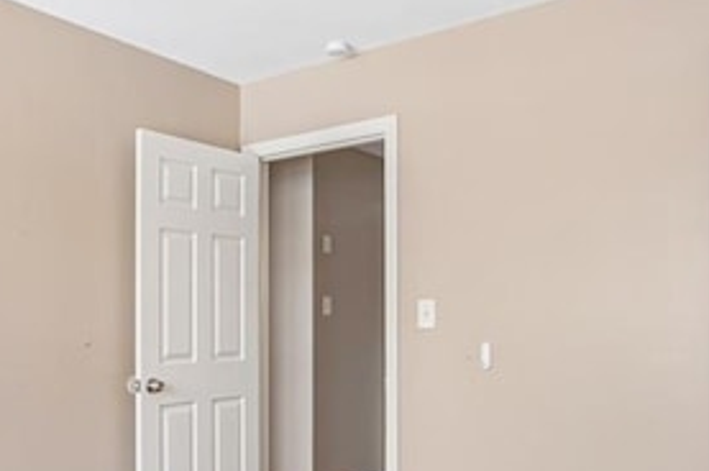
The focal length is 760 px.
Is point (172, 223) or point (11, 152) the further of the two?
point (172, 223)

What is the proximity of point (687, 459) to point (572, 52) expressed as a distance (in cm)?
155

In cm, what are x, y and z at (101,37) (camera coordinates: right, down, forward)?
(-112, -86, 330)

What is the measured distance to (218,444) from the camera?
11.5ft

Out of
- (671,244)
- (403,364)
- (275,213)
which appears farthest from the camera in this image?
(275,213)

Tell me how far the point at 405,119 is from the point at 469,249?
2.18 feet

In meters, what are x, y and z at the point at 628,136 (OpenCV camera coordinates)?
(0.97, -0.34, 2.97)

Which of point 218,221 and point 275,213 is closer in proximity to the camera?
point 218,221

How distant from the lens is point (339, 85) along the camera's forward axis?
371cm

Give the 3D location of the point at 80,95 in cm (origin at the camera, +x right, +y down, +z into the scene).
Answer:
(-118, -59, 319)

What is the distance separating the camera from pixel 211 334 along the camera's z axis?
353 cm

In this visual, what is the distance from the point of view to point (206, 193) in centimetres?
358

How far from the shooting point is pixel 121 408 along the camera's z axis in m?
3.20

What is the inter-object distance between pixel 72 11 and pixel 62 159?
59 centimetres

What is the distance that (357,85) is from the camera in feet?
12.0

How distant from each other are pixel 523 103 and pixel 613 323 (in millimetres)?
940

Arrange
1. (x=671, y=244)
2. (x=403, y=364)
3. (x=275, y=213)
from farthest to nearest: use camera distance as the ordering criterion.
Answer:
(x=275, y=213) → (x=403, y=364) → (x=671, y=244)

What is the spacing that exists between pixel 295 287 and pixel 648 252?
8.42 feet

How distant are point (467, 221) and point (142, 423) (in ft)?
5.40

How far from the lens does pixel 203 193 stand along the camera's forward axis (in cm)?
357

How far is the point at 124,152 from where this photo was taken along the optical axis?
3.35 m

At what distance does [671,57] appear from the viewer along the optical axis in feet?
9.58

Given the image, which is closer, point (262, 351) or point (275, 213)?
point (262, 351)
